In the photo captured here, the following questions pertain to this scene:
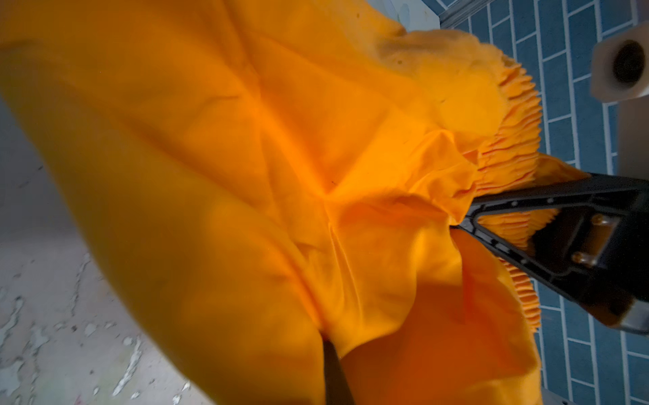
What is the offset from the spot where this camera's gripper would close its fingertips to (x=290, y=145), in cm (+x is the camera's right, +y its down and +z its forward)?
(-0.9, -7.7, -0.8)

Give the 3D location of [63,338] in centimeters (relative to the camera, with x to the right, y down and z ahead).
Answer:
(-17.6, 7.6, 15.8)

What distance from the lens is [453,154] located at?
11.4 cm

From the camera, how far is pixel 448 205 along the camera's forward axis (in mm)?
128

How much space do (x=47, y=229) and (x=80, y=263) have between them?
2.8cm

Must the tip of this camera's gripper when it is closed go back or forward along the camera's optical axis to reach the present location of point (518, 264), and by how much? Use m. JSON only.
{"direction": "forward", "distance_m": 0.038}

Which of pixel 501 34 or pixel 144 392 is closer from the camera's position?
pixel 144 392

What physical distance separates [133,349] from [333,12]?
0.24m

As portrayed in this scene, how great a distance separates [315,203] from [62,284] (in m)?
0.20

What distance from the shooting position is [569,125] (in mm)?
483

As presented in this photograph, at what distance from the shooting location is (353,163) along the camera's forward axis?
92 mm

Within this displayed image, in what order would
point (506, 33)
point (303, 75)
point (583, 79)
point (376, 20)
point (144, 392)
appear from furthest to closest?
point (506, 33) → point (583, 79) → point (144, 392) → point (376, 20) → point (303, 75)

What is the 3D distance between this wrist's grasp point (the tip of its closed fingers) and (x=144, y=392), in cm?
18.4

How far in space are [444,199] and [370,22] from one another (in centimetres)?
8.9

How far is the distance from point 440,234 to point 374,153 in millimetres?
59

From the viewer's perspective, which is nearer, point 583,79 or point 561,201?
point 561,201

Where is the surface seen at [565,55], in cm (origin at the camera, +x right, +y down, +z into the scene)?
(51.6, -32.1, 47.3)

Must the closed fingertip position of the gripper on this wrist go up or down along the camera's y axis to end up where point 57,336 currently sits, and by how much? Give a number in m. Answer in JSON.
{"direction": "down", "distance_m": 0.023}

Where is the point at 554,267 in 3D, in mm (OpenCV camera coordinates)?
(130, 24, 124)

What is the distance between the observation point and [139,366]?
18.3 cm

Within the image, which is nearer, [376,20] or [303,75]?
[303,75]

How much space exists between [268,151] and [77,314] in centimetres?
19.4

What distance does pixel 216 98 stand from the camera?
0.241 feet

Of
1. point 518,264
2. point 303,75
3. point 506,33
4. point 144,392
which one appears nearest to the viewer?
point 303,75

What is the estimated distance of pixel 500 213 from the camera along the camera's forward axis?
128 millimetres

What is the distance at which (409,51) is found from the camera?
0.310 ft

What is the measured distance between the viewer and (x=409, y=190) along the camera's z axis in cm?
11.9
